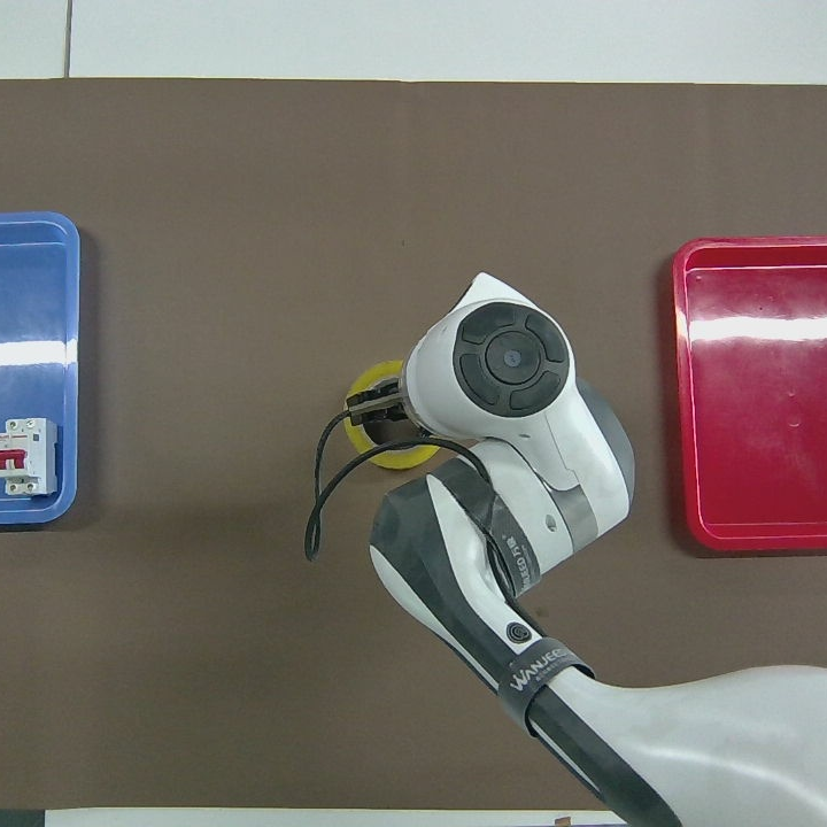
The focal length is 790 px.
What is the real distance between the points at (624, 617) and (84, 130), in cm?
80.4
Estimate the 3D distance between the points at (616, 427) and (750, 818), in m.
0.229
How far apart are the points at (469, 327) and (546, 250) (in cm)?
46.1
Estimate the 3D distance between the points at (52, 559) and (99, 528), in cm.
5.8
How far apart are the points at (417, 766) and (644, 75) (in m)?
0.805
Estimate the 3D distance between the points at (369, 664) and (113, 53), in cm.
74.5
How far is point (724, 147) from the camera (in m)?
0.886
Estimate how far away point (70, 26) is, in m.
0.912
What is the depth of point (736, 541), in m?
0.819
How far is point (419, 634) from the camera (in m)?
0.838
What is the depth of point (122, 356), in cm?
87.0
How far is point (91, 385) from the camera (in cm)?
85.6
